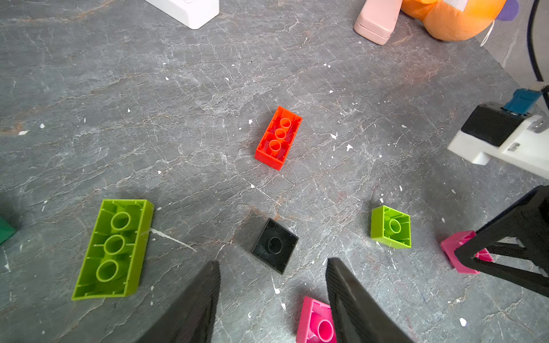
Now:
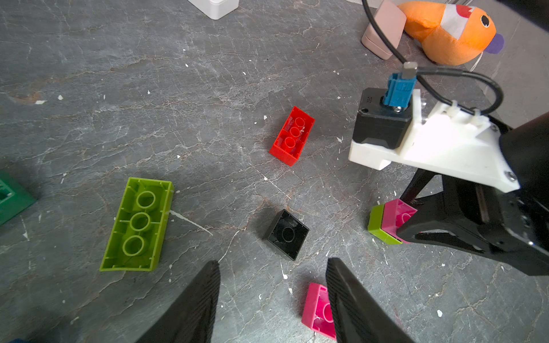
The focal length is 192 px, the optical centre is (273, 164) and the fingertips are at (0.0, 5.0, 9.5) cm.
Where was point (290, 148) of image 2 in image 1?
[275, 151]
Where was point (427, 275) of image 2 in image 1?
[445, 278]
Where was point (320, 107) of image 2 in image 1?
[311, 103]
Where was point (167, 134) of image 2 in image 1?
[147, 150]
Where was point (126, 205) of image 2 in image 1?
[101, 228]
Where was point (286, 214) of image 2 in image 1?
[272, 223]
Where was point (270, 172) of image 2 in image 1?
[257, 179]
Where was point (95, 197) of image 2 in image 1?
[75, 222]
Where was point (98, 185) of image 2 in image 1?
[78, 209]
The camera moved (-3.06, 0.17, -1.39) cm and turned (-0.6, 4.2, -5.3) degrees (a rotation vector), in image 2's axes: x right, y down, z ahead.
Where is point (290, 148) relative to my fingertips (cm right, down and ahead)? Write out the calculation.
In image 1: (275, 151)
Lens distortion: small
Without the rotation = (275, 151) rotated by (0.6, -4.2, 5.3) degrees = (262, 149)
Shift in x = 262 − 290 = -28 px
Pixels from centre = 262 − 273 = -11 px
Depth = (focal length × move right − pixels from centre × move ahead) / shift = (192 × (-3.06) − (-11) × (-1.39)) / (-28) = (-587.52 − 15.29) / (-28) = -602.81 / (-28) = 21.5 cm
Right of the camera = (x − centre x) × depth / focal length = (290 − 273) × 21.5 / 192 = 1.9 cm
Down from the camera = (y − centre y) × depth / focal length = (148 − 164) × 21.5 / 192 = -1.8 cm
From the fingertips = (right, down, depth) − fingertips = (1.9, -1.8, 21.5) − (0.0, 5.0, 9.5) = (1.9, -6.8, 12.0) cm
Between the fingers? no
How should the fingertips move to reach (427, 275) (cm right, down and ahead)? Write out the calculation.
In image 1: (445, 278)
Lens distortion: small
Without the rotation = (445, 278) rotated by (0.6, -4.2, 5.3) degrees = (410, 283)
Shift in x = 410 − 427 = -17 px
Pixels from centre = 410 − 273 = 137 px
Depth = (focal length × move right − pixels from centre × move ahead) / shift = (192 × (-3.06) − 137 × (-1.39)) / (-17) = (-587.52 − (-190.43)) / (-17) = -397.09 / (-17) = 23.4 cm
Right of the camera ≈ 18.8 cm
Down from the camera ≈ 12.7 cm
From the fingertips = (right, down, depth) − fingertips = (18.8, 12.7, 23.4) − (0.0, 5.0, 9.5) = (18.8, 7.7, 13.9) cm
Between the fingers? no
